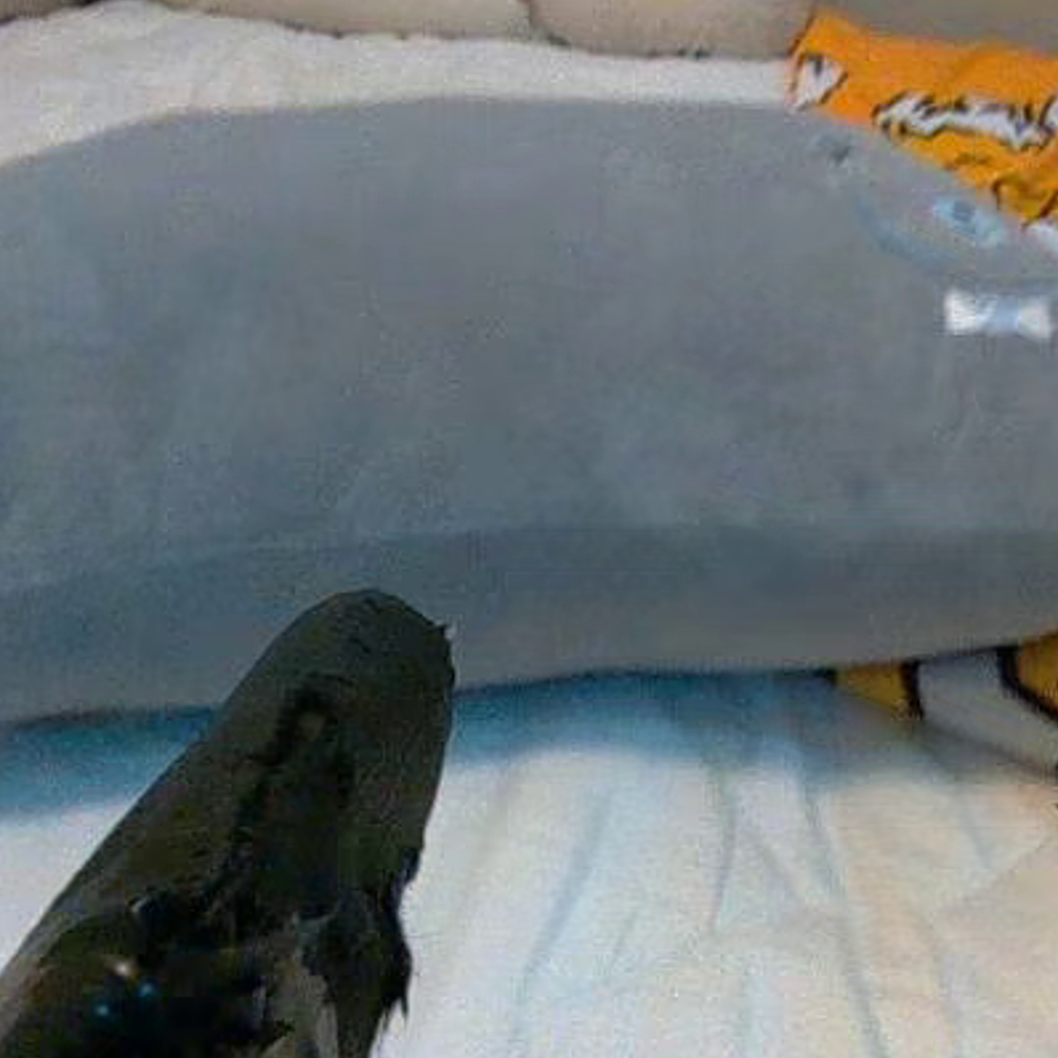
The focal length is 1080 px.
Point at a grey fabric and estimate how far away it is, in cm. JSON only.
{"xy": [604, 384], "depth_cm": 24.8}
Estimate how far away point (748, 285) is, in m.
0.259
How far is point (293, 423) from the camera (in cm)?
23.9
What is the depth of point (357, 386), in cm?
24.2
